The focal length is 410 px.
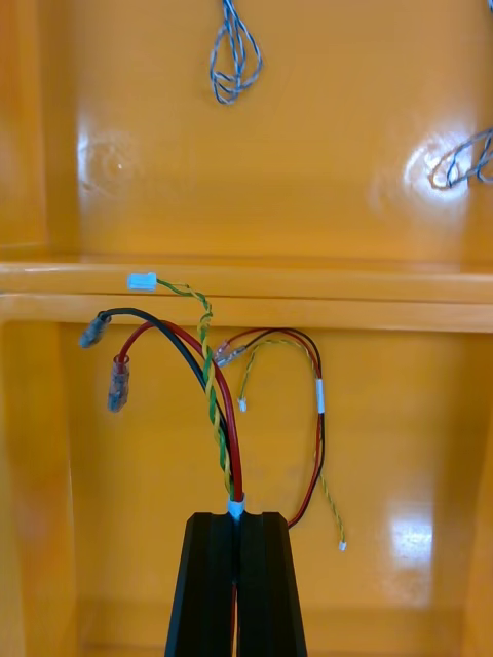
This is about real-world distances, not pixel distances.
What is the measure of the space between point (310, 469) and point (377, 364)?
0.089 m

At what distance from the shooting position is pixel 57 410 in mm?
276

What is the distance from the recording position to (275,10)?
0.238 metres

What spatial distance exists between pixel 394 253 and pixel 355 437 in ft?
0.429

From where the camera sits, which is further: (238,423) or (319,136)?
(238,423)

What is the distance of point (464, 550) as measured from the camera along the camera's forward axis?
0.302 metres

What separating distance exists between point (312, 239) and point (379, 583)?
0.868 ft

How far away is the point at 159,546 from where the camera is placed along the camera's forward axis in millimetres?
304

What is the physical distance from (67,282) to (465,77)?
0.264 meters

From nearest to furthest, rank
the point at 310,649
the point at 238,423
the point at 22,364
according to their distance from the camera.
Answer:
the point at 22,364 → the point at 238,423 → the point at 310,649

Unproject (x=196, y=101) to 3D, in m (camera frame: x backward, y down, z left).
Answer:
(-0.248, -0.140, 0.025)

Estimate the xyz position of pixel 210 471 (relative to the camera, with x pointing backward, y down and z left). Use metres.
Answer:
(-0.293, 0.104, 0.020)

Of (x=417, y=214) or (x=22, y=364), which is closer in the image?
(x=22, y=364)

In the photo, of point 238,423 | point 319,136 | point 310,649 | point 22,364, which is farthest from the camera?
point 310,649

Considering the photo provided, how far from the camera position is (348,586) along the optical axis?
30.8 cm

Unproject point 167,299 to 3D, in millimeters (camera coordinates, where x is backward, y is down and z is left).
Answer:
(-206, -15, 35)

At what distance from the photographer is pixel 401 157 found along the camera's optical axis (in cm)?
25.3

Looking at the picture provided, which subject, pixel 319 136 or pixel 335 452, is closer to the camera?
pixel 319 136

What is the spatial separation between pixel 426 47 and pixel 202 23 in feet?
0.445

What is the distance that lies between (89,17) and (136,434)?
267 millimetres

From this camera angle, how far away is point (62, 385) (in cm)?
28.0

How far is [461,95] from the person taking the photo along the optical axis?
247 mm

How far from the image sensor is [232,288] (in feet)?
0.675
